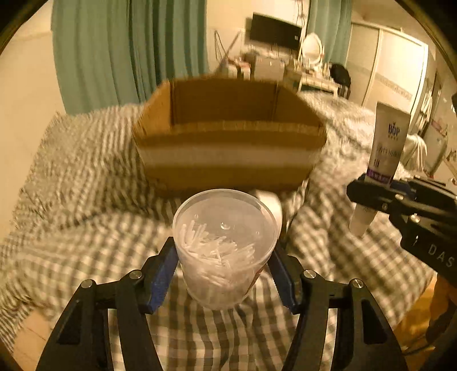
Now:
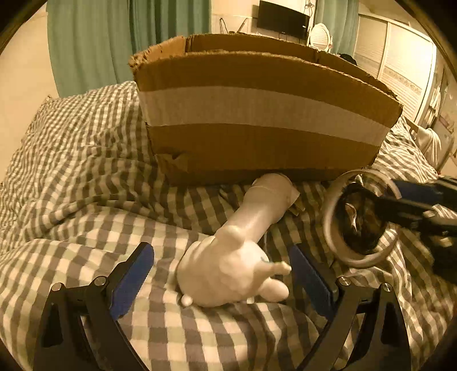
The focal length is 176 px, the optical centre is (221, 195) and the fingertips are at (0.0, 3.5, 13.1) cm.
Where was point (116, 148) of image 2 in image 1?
[122, 169]
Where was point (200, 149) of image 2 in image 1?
[173, 178]
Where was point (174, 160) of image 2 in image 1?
[158, 183]
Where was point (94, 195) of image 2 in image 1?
[111, 203]
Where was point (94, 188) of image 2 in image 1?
[109, 198]
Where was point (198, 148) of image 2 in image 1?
[171, 177]
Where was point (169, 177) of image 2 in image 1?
[156, 192]
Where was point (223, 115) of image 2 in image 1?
[191, 161]
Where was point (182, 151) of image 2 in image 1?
[162, 179]
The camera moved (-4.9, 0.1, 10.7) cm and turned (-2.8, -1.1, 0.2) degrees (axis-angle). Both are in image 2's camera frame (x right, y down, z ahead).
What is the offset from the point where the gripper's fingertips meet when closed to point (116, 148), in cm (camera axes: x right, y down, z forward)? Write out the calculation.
Match in image 1: (122, 169)
Lens distortion: too large to triangulate
Depth by eye ≈ 21.7 cm
Right of the camera ≈ -15.3 cm
Down from the camera ≈ -6.8 cm
Offset = (right, down, depth) - fingertips = (-15.3, -6.8, 21.7) - (0.0, 3.5, 13.1) = (-15.3, -10.3, 8.6) cm
If I closed now, would that point be between the fingertips? no
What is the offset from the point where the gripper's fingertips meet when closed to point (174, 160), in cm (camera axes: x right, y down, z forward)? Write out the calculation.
Match in image 1: (158, 183)
Lens distortion: too large to triangulate
Depth by eye ≈ 14.1 cm
Right of the camera ≈ -3.9 cm
Down from the camera ≈ -2.9 cm
Offset = (right, down, depth) - fingertips = (-3.9, -2.9, 14.1) - (0.0, 3.5, 13.1) = (-3.9, -6.4, 1.0) cm
If I closed now, would that point be between the fingertips? no
